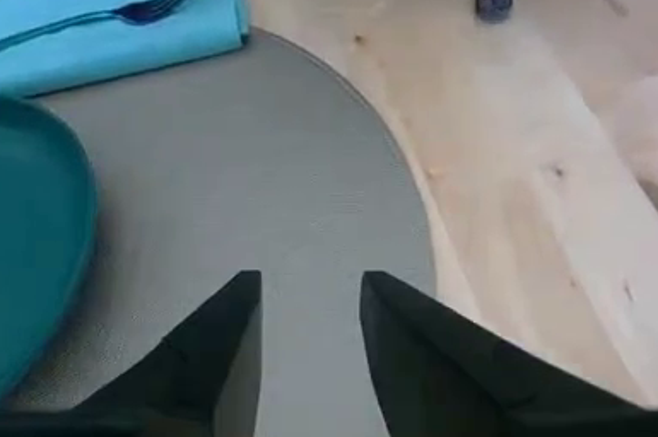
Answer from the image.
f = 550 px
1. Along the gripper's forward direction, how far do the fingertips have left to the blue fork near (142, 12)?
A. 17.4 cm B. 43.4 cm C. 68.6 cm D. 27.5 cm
D. 27.5 cm
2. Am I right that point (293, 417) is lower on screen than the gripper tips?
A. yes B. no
A. yes
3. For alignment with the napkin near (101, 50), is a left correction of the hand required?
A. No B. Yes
B. Yes
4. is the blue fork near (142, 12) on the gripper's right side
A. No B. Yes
A. No
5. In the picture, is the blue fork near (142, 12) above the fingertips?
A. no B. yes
B. yes
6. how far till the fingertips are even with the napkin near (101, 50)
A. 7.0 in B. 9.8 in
B. 9.8 in
